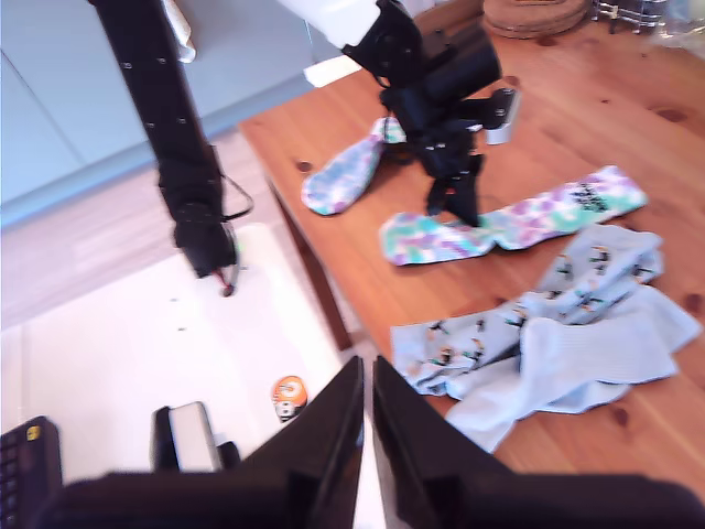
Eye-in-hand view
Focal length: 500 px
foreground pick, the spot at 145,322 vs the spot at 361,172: the spot at 145,322
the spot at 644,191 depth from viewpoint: 60.5 centimetres
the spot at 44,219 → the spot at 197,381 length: 191.4 centimetres
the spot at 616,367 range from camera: 45.7 centimetres
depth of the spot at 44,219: 204.7 centimetres
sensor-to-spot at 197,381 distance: 52.5 centimetres
